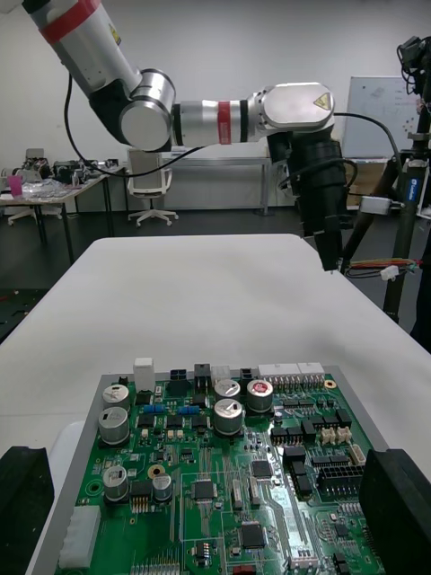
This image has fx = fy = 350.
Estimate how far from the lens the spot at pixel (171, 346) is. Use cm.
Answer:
58.5 cm.
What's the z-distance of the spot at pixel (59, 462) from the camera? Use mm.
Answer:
246 mm.
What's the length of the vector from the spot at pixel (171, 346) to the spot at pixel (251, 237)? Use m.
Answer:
0.745 m.
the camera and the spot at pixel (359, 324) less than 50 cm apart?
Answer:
No.
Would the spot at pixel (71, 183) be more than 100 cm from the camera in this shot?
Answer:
Yes.
